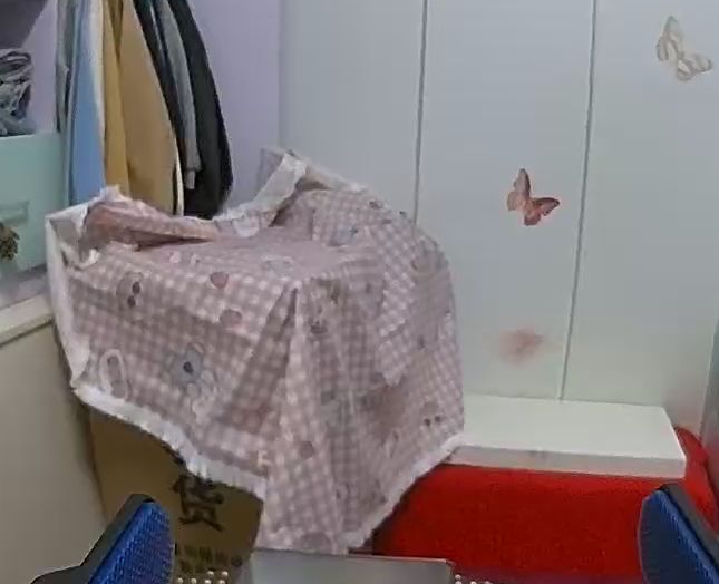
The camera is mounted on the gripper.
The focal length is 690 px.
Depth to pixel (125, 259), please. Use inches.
Roughly 43.6 in.
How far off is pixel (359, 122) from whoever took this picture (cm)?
I'd estimate 166.8 cm.
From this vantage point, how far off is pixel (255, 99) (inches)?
64.6 in or so.
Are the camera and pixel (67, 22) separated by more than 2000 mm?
no
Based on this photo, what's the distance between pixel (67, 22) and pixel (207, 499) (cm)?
Roughly 93.5 cm.
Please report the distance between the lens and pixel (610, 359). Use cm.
The depth is 164.4 cm.
